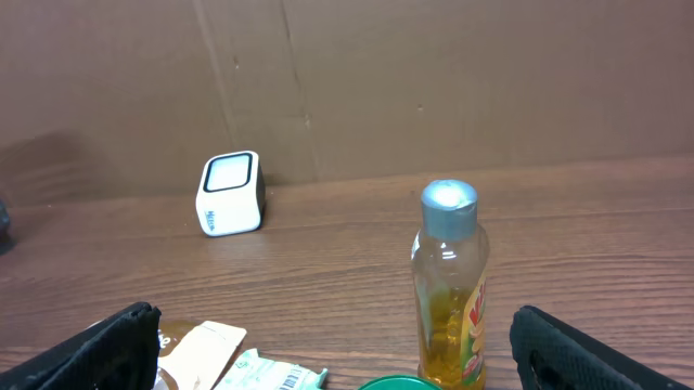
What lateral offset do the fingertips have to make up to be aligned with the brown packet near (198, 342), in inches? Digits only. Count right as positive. -5
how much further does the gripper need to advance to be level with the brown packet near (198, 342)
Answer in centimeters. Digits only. 16
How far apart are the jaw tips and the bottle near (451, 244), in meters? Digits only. 0.12
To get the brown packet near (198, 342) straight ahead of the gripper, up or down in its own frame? down
